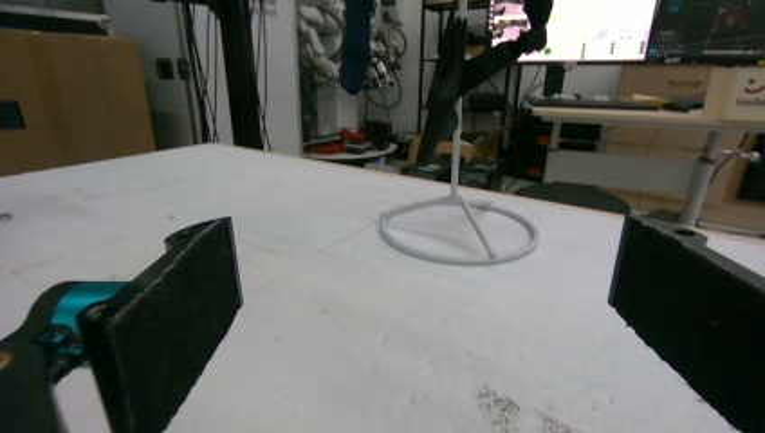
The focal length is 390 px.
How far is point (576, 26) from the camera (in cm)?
152.3
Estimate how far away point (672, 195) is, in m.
1.859
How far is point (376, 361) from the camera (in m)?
0.194
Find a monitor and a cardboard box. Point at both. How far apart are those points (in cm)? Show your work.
Monitor: pixel (708, 31), depth ≈ 141.8 cm
Cardboard box: pixel (735, 103), depth ≈ 114.0 cm
Difference across the image ≈ 37.5 cm
Depth difference = 141.8 − 114.0 = 27.8 cm
Distance = √(difference across the image² + depth difference²) = √(37.5² + 27.8²) = 46.7 cm
